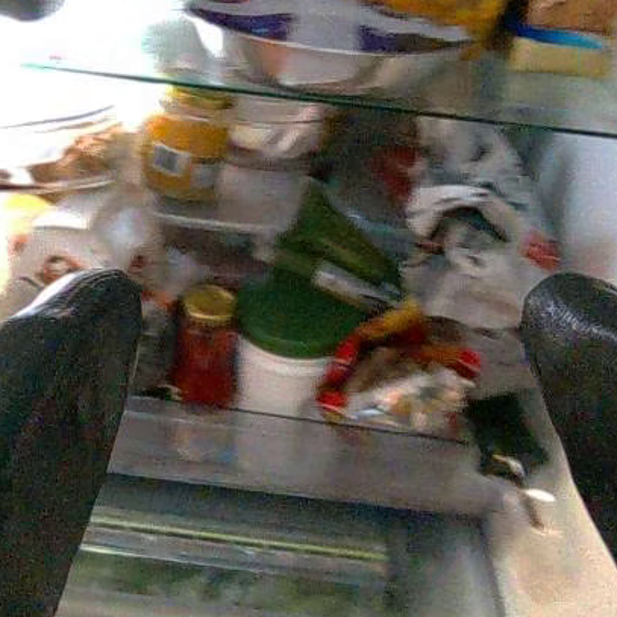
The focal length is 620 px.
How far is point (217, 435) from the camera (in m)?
0.499
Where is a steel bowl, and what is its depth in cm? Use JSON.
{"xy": [308, 64], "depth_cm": 30.5}
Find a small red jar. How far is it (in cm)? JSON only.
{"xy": [205, 341], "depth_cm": 45.8}
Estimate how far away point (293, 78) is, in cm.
31.1
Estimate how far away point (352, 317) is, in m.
0.467
